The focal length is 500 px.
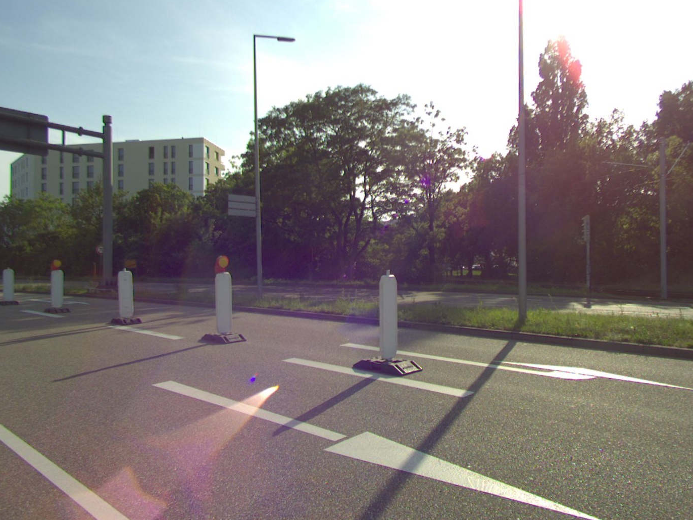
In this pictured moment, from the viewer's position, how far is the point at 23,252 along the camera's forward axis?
6106 cm

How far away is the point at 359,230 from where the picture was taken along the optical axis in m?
34.2

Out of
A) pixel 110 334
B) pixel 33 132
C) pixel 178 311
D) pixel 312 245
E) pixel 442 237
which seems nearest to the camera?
pixel 110 334

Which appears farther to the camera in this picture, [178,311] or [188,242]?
[188,242]

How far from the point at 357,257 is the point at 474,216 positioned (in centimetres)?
1795

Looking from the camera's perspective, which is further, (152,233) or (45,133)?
(152,233)

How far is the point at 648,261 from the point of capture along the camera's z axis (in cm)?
3112

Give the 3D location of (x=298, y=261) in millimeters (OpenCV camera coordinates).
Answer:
(-3706, 50, 38838)

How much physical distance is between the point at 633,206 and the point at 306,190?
26.4 metres

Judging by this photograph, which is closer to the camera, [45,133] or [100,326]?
[100,326]

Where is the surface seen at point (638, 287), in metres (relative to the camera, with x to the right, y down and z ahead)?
(17.00, 1.58, 29.00)

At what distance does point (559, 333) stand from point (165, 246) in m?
40.5

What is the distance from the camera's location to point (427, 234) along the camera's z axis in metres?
30.0

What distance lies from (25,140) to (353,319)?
15.6 meters

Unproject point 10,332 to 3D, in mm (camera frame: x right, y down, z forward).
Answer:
(-7144, 1487, 10933)

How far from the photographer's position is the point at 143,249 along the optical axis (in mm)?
46748

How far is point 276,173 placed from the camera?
27.6 meters

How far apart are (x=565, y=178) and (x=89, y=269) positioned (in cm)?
4185

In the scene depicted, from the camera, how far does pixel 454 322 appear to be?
9.63 m

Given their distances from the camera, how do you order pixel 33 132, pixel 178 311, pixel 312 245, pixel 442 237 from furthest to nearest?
pixel 312 245 > pixel 442 237 > pixel 33 132 > pixel 178 311

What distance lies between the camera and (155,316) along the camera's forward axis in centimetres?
1337

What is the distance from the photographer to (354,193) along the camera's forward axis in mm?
36462

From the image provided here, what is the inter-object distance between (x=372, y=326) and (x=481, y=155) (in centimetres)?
2201
